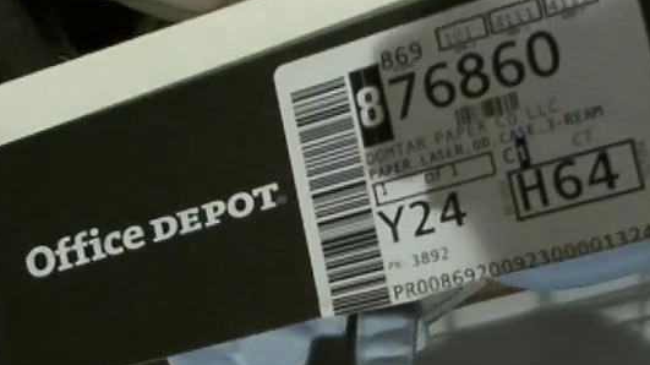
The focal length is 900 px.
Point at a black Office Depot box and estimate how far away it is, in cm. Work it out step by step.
Pixel: (468, 140)
Endpoints: (306, 40), (379, 307)
Size in the image = √((379 − 306)² + (307 − 40)²) = 277 px
Actual size ≈ 7.8 cm
Distance = focal length × actual size / size in the image = 900 × 7.8 / 277 = 25.3 cm
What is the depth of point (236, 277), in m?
0.254
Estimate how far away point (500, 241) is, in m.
0.233
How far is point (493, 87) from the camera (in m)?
0.235
